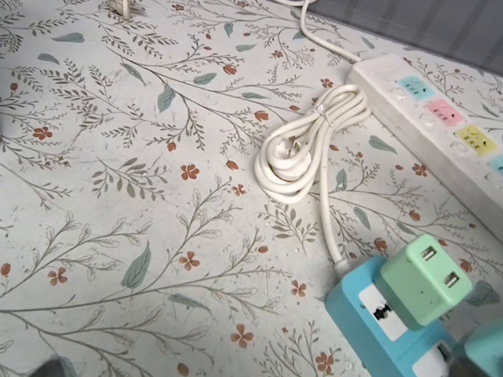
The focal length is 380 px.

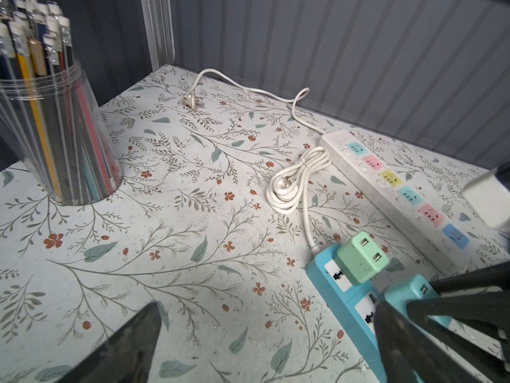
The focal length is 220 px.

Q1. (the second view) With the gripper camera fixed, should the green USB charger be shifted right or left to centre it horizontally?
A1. left

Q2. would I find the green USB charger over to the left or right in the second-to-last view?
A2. right

